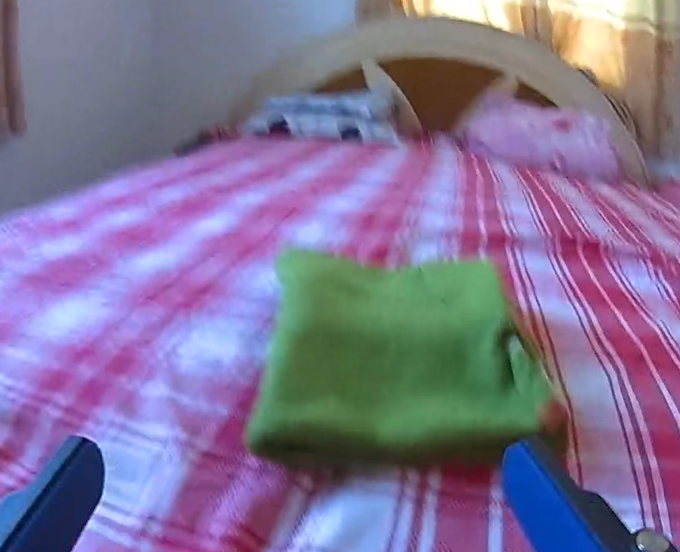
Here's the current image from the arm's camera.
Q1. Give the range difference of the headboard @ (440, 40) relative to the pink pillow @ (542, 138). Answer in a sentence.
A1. How much farther the headboard @ (440, 40) is than the pink pillow @ (542, 138) from the camera: 31.6cm.

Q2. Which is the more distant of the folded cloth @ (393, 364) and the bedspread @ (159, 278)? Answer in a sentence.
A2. Checking the folded cloth @ (393, 364) against the bedspread @ (159, 278), the farther from the camera turns out to be the bedspread.

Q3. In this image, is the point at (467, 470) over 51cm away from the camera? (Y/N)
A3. N

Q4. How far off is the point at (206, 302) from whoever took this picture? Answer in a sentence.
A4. From the viewpoint of this photo, the point at (206, 302) is 45.2cm away.

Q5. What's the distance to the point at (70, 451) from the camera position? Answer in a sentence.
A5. From the lens, the point at (70, 451) is about 8.1cm away.

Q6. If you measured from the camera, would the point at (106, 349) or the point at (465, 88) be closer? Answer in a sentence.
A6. Checking the point at (106, 349) against the point at (465, 88), the one with less depth is the point at (106, 349).

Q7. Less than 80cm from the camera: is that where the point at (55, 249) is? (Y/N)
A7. Y

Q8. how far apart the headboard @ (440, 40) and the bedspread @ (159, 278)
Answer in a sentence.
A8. distance from the headboard @ (440, 40) to the bedspread @ (159, 278) is roughly 175.6cm

